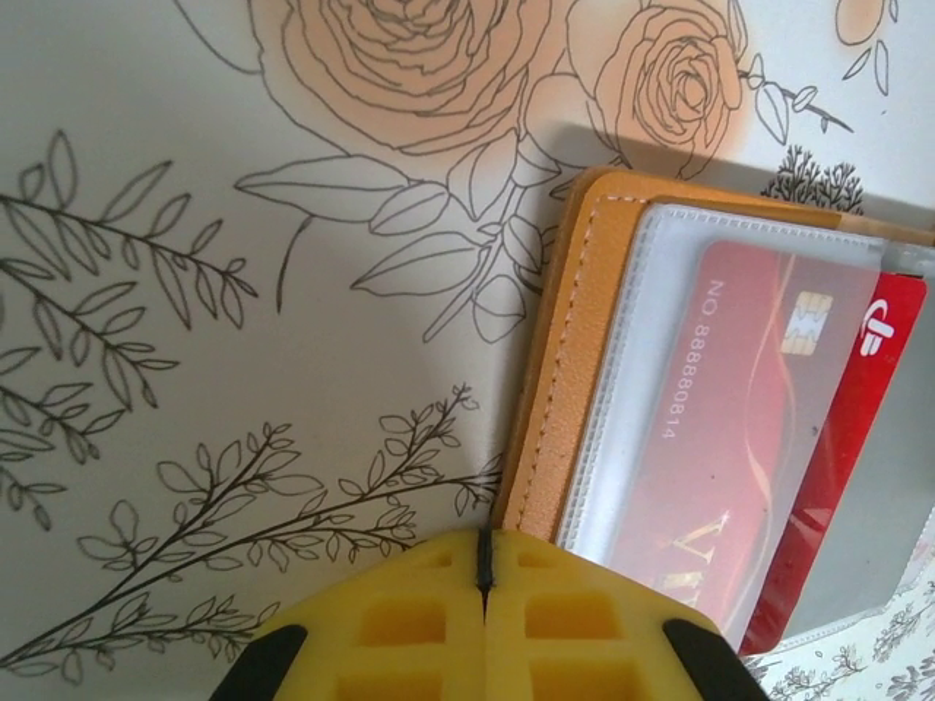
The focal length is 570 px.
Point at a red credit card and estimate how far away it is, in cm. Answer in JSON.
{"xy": [897, 300], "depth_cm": 10.4}
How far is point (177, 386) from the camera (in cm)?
6.5
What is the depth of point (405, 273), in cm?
7.4
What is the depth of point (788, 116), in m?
0.097
